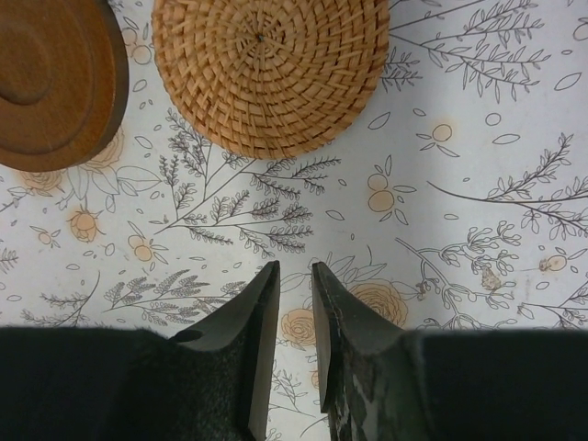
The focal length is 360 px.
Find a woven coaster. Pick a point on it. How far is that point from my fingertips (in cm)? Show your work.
Where the fingertips would meet: pixel (295, 269), depth ~ 14.9 cm
Woven coaster: pixel (268, 77), depth ~ 16.4 cm
Forward = object depth - fingertip depth = 16.4 - 14.9 = 1.5 cm
Right of the fingertips ~ -1.2 cm
Down from the fingertips ~ -8.6 cm
Straight-line distance = sqrt(forward**2 + right**2 + down**2) = sqrt(1.5**2 + (-1.2)**2 + (-8.6)**2) = 8.8 cm
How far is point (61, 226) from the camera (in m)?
0.21
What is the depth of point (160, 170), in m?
0.19
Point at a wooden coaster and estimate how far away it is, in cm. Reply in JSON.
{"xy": [64, 68], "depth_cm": 17.1}
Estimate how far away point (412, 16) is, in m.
0.15
